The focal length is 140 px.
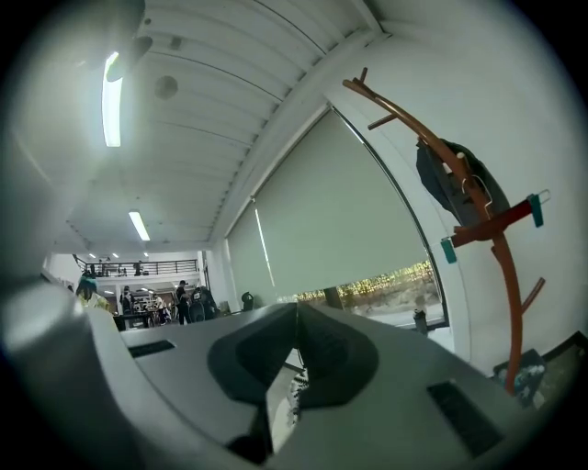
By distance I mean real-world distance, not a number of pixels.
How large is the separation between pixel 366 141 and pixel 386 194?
472 millimetres

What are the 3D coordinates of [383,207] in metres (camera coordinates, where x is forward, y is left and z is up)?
(0.871, -0.582, 0.189)

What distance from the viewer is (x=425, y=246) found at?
0.679m

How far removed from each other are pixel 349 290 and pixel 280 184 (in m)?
1.417

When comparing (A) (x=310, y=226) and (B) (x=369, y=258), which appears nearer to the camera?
(B) (x=369, y=258)

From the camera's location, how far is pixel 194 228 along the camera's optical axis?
9.145ft

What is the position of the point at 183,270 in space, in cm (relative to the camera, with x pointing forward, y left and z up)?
(469.2, 481.3, -146.2)

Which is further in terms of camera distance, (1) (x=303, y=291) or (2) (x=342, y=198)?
(1) (x=303, y=291)

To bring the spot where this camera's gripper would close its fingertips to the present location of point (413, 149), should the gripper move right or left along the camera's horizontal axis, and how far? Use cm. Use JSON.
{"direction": "right", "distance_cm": 65.6}

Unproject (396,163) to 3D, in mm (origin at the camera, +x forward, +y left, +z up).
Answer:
(664, -566, 417)

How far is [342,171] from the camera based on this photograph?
3.574 feet

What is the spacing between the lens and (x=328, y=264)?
46.42 inches

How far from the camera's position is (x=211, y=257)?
3.621 meters

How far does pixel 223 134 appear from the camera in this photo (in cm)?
132.9

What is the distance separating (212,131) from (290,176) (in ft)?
3.561

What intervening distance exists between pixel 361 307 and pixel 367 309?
55 millimetres

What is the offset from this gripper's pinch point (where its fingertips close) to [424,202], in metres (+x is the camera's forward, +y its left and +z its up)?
(0.467, -0.656, 0.224)

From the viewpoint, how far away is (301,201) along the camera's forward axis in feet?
4.647

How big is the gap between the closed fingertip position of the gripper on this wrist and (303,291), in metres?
1.379

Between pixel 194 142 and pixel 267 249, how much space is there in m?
1.653

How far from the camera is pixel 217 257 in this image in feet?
10.547

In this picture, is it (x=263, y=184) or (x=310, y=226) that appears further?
(x=263, y=184)

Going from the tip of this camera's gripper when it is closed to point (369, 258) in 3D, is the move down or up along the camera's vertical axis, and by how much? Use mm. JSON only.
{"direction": "down", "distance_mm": 115}

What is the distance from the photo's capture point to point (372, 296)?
1.042m

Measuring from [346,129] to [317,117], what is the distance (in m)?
0.420

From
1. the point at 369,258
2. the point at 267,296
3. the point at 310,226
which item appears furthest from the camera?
the point at 267,296

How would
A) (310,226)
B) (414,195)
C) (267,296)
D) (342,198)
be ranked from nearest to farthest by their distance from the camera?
(414,195), (342,198), (310,226), (267,296)
